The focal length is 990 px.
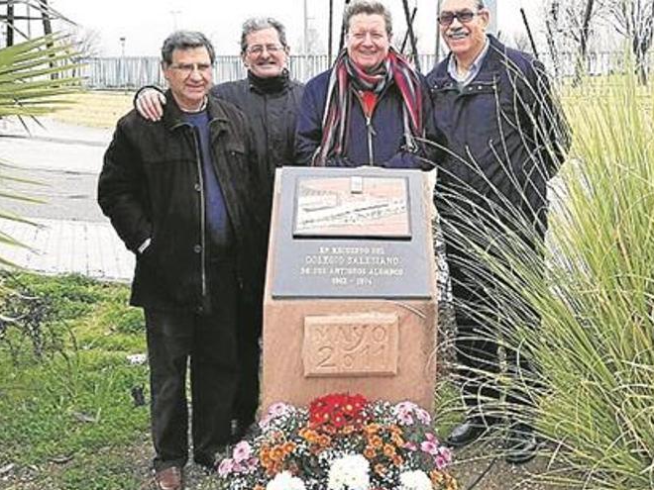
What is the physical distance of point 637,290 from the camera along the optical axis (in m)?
2.91

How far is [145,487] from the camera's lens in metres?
3.96

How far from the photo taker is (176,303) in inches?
144

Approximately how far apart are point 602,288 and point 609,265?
0.29 feet

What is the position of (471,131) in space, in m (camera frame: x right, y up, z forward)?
(0.54, 0.43, 3.72)

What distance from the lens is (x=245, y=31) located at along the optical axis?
13.6 feet

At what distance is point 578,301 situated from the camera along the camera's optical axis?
3.13 m

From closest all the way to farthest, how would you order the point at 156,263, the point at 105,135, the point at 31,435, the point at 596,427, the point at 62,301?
the point at 596,427 → the point at 156,263 → the point at 31,435 → the point at 62,301 → the point at 105,135

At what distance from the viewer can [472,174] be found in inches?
147

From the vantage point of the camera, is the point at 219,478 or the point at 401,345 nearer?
the point at 401,345

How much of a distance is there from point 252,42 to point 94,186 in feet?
36.0

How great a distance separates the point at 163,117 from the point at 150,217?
1.26 ft

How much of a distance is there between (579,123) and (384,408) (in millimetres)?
1150

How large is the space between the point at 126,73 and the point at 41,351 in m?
31.1

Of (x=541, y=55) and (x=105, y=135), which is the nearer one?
(x=541, y=55)

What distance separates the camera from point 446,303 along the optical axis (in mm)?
4209

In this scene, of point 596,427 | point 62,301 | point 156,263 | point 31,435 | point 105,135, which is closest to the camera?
point 596,427

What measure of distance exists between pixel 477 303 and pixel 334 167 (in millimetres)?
744

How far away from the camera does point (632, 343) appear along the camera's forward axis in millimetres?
2961

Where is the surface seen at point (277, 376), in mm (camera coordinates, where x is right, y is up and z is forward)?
(-162, -435, 3257)

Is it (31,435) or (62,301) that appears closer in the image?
(31,435)

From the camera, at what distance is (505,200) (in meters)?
3.56

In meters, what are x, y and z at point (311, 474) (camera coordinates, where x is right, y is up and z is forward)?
(-0.05, -0.70, 2.99)
